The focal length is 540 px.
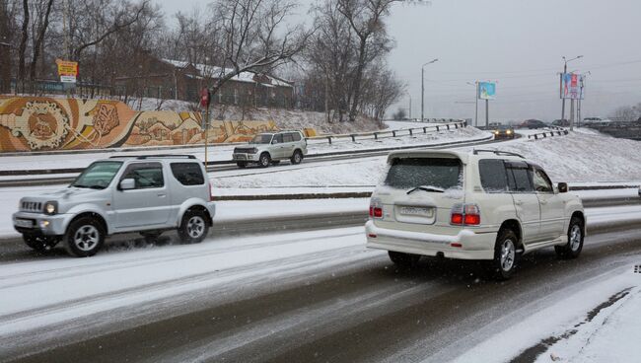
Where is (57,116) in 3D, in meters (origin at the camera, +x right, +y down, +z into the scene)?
(-15.49, -3.81, 31.70)

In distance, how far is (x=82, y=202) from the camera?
9055mm

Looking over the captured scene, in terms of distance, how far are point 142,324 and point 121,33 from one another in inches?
2023

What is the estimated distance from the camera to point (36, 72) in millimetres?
49656

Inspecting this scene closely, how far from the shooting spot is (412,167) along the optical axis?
7953mm

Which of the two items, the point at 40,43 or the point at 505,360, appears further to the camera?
the point at 40,43

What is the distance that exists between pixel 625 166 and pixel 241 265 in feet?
174

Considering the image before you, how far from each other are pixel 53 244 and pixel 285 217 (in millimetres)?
6982

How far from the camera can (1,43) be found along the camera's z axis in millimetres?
39500

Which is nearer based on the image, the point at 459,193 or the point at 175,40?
the point at 459,193

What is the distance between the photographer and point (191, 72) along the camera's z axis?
5650 cm

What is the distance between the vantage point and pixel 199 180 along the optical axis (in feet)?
36.0

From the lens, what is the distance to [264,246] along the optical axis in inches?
412

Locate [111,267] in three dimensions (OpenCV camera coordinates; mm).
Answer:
(-3194, 1321, 8234)

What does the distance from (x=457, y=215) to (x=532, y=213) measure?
5.73 feet

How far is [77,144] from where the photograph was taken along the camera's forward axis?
3297 cm

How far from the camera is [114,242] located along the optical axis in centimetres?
1072

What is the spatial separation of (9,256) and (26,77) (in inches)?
1582

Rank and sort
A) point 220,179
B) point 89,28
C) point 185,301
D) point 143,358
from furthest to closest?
point 89,28, point 220,179, point 185,301, point 143,358

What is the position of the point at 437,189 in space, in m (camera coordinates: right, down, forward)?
(1.62, 0.12, 7.48)

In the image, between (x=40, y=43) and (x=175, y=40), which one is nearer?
(x=40, y=43)

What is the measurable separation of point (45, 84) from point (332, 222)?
39.3 m

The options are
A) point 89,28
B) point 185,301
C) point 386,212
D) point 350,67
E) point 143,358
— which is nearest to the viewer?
point 143,358
